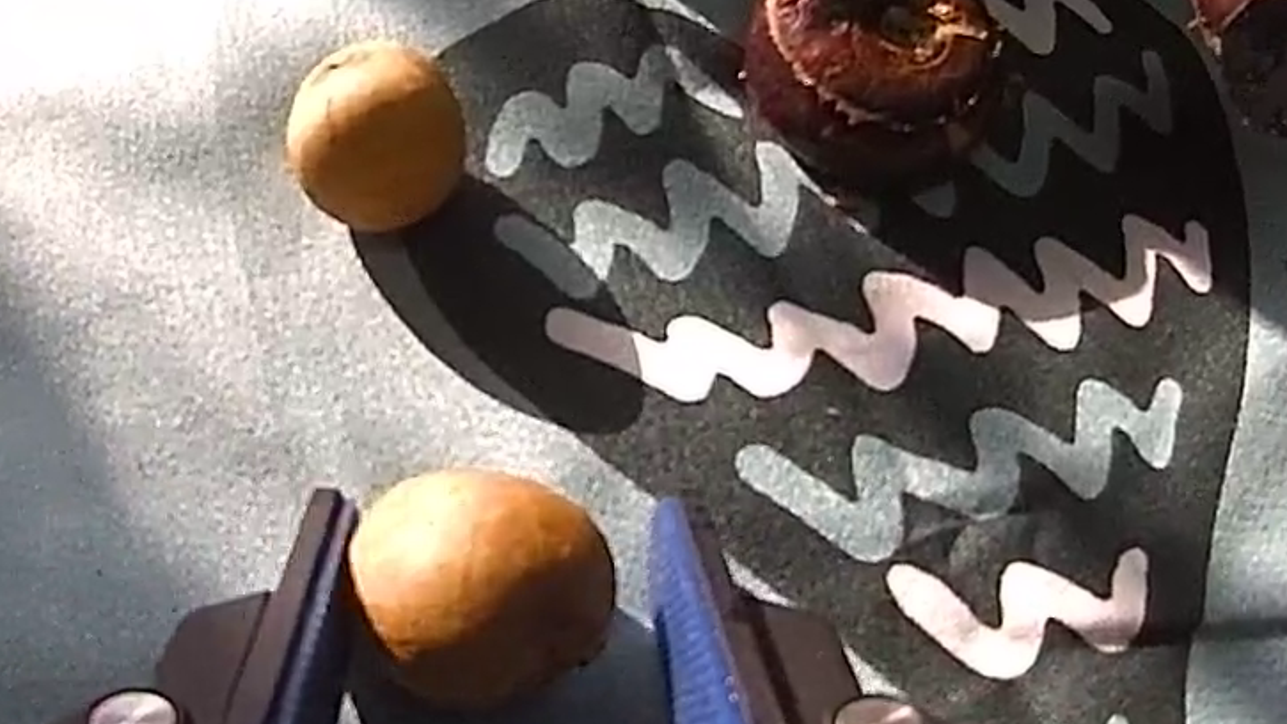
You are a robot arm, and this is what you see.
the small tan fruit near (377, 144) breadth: 25 mm
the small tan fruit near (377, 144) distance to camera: 145 mm
